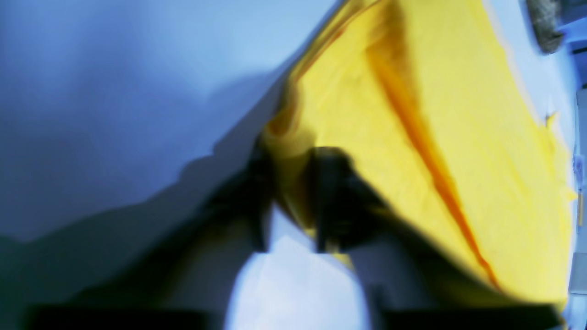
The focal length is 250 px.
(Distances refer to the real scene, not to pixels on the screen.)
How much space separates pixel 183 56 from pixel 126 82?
0.96 inches

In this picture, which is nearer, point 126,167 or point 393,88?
point 126,167

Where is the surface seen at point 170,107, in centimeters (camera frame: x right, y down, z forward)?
(-5.0, -2.4, 9.8)

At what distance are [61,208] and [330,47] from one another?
0.457 ft

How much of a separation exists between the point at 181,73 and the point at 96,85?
0.029m

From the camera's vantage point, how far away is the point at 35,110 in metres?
0.077

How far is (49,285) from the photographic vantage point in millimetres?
74

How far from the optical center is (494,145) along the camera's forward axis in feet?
0.844

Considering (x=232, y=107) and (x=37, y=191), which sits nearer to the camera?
(x=37, y=191)

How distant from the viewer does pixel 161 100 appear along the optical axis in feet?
0.318

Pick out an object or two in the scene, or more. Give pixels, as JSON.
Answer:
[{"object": "T-shirt", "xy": [459, 114]}]

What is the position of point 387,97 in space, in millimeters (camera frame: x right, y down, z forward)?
(57, -45, 160)

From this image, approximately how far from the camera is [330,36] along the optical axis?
0.473ft

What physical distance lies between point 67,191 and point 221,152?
52 millimetres

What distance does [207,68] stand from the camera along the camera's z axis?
10.8 centimetres

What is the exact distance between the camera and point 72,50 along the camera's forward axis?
0.084 meters

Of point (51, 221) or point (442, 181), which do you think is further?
point (442, 181)

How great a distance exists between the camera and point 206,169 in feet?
0.337
